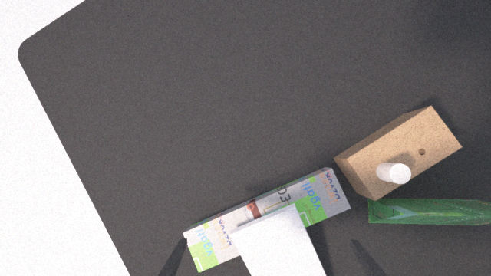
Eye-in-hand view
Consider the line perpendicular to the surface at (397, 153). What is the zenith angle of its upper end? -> 0°
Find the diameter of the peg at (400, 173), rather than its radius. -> 1.3 cm
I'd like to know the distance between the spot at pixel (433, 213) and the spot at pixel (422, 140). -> 5.1 cm
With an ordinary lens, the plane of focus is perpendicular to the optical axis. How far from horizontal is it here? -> 6°
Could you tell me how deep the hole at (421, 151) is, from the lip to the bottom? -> 0.5 cm
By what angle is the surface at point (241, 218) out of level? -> 0°
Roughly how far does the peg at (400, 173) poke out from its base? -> 2.0 cm
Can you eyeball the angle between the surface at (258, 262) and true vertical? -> 71°
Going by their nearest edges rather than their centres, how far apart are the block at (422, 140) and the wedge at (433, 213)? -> 0.8 cm
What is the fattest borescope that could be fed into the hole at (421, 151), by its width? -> 0.5 cm
